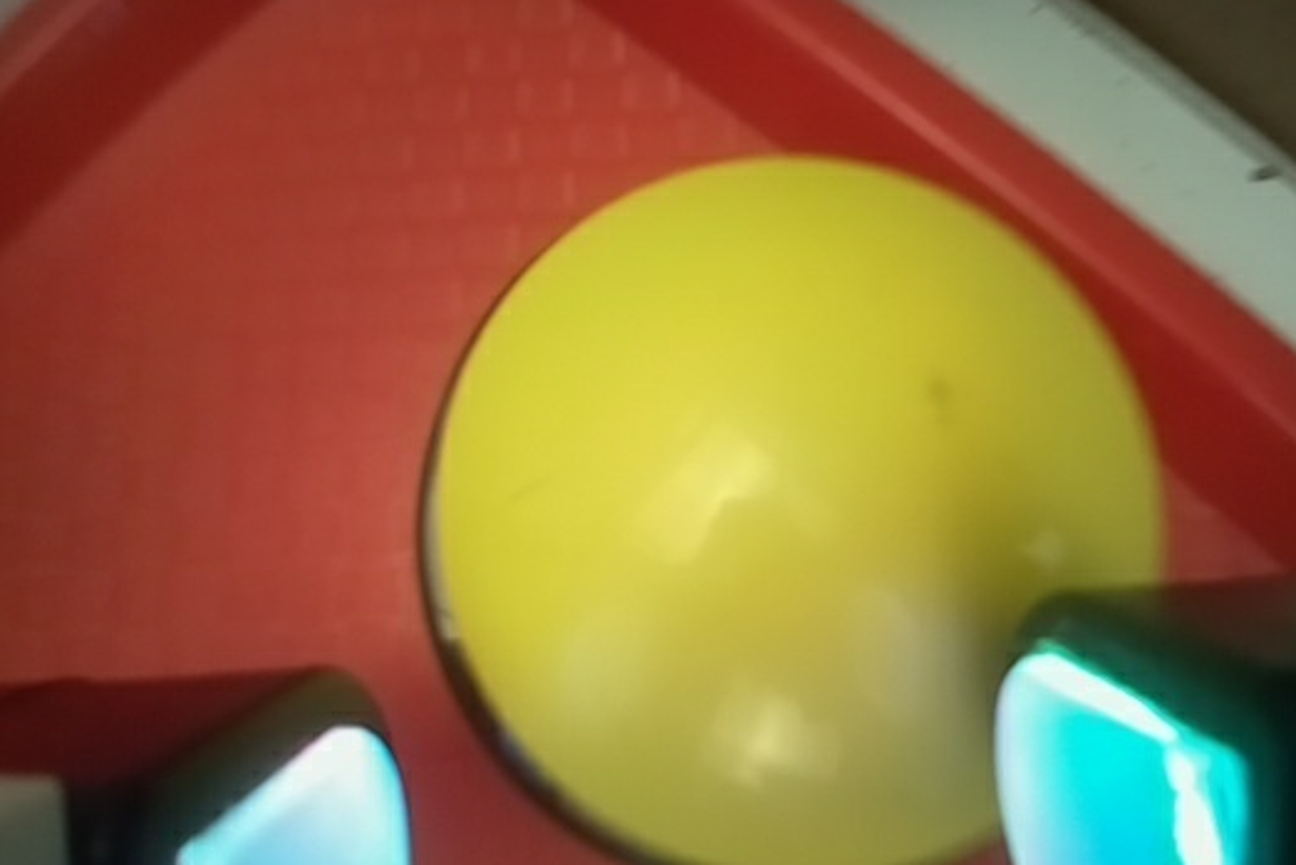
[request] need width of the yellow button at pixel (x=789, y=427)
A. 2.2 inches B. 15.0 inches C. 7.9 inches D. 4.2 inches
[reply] A
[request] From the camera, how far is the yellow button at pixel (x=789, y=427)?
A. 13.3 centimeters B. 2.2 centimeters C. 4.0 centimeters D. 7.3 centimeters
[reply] D
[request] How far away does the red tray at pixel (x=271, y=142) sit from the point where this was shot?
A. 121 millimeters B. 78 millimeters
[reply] A
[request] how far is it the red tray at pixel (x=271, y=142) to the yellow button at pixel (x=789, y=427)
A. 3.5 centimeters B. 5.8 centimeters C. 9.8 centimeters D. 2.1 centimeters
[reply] C
